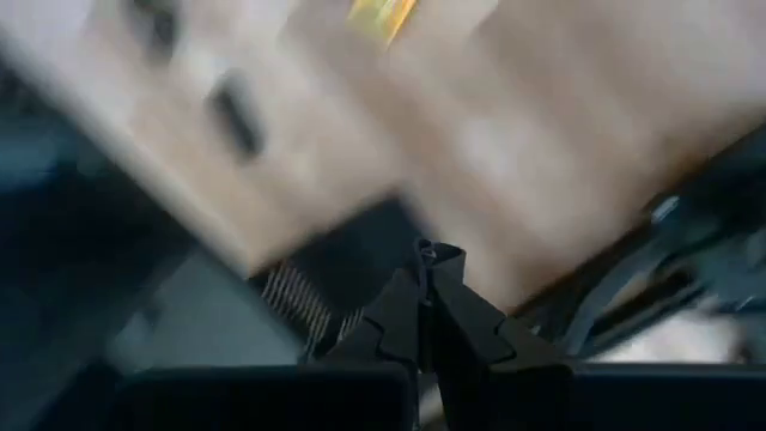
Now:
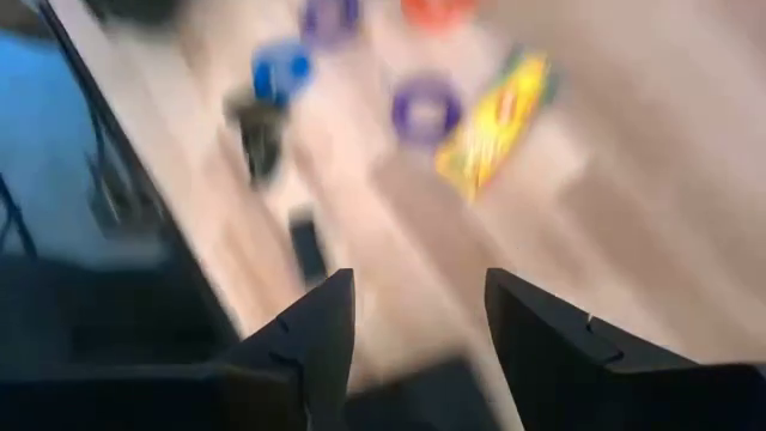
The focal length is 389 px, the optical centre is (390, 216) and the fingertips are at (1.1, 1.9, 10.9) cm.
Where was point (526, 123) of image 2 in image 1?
out of view
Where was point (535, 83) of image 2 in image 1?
out of view
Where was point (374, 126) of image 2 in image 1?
out of view
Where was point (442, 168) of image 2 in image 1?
[351, 17]
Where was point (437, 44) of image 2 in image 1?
out of view
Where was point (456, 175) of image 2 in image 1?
[368, 25]
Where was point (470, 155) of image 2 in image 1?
[380, 7]
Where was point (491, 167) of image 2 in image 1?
[402, 14]
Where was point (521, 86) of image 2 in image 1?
out of view
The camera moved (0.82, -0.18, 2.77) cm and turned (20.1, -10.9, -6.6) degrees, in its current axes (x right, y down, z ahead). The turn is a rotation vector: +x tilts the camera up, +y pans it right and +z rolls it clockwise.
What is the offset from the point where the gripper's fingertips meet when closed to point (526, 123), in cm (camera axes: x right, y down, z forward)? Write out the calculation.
In image 1: out of view, so can't triangulate
Estimated depth ≈ 26.7 cm
Right of the camera = (x − centre x) × depth ÷ focal length = (526 − 390) × 26.7 ÷ 389 = 9.3 cm
Down from the camera = (y − centre y) × depth ÷ focal length = (123 − 216) × 26.7 ÷ 389 = -6.4 cm
Offset = (right, down, depth) − fingertips = (9.3, -6.4, 26.7) − (1.1, 1.9, 10.9) = (8.2, -8.3, 15.8) cm
Between the fingers? no
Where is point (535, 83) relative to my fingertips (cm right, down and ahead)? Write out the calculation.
In image 1: out of view, so can't triangulate
Estimated depth ≈ 25.7 cm
Right of the camera = (x − centre x) × depth ÷ focal length = (535 − 390) × 25.7 ÷ 389 = 9.6 cm
Down from the camera = (y − centre y) × depth ÷ focal length = (83 − 216) × 25.7 ÷ 389 = -8.8 cm
Offset = (right, down, depth) − fingertips = (9.6, -8.8, 25.7) − (1.1, 1.9, 10.9) = (8.5, -10.7, 14.8) cm
Between the fingers? no
